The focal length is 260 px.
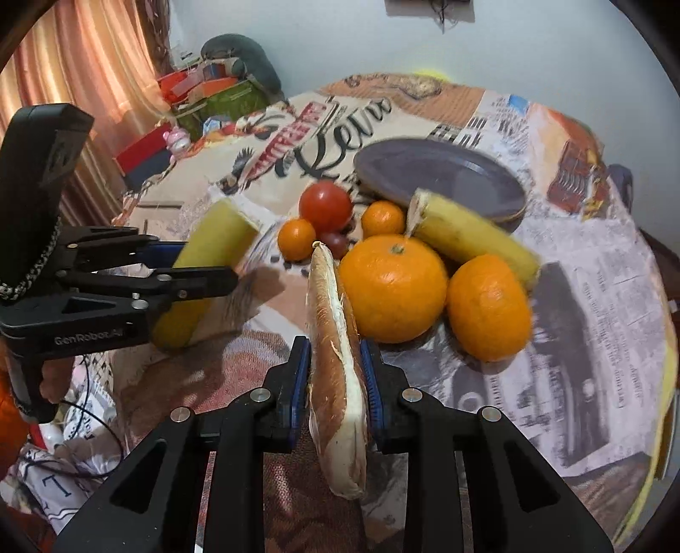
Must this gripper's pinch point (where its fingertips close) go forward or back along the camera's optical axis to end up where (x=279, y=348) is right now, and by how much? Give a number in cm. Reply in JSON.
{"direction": "forward", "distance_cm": 3.2}

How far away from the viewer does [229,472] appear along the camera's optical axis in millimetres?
47

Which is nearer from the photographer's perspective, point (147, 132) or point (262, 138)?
point (262, 138)

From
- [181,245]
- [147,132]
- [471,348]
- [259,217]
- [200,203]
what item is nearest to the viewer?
[471,348]

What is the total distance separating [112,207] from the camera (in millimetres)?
1088

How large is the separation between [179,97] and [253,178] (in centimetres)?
146.2

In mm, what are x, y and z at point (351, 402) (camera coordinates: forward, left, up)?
(71, -6, -35)

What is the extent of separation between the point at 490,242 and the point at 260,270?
0.175 meters

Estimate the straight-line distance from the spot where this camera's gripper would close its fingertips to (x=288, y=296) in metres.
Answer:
0.074

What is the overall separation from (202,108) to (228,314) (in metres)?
1.483

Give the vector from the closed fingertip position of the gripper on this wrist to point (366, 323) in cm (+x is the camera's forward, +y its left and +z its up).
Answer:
(0.8, -1.7, 1.5)

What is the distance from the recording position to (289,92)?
1.289 metres

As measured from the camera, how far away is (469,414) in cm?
6.8

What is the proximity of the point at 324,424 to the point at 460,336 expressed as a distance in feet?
0.313

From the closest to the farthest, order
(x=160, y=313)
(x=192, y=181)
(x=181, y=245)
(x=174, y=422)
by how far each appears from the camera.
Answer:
(x=174, y=422), (x=160, y=313), (x=181, y=245), (x=192, y=181)

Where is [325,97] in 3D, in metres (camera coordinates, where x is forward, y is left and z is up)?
(0.445, 0.013, 0.378)

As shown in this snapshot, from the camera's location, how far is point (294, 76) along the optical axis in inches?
46.86

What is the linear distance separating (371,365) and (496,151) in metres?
0.375

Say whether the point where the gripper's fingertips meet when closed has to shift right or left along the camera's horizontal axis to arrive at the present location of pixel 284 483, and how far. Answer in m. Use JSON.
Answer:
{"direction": "left", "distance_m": 0.024}

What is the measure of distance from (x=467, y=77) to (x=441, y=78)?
13.1 centimetres

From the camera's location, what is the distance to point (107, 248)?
12.3 centimetres

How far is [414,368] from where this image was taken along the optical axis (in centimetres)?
14.3

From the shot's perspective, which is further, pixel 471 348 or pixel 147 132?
pixel 147 132

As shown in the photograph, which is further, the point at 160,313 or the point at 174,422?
the point at 160,313

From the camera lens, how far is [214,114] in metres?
1.120

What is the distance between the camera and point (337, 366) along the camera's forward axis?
0.081 metres

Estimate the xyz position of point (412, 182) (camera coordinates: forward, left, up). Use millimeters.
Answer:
(255, -86, 105)
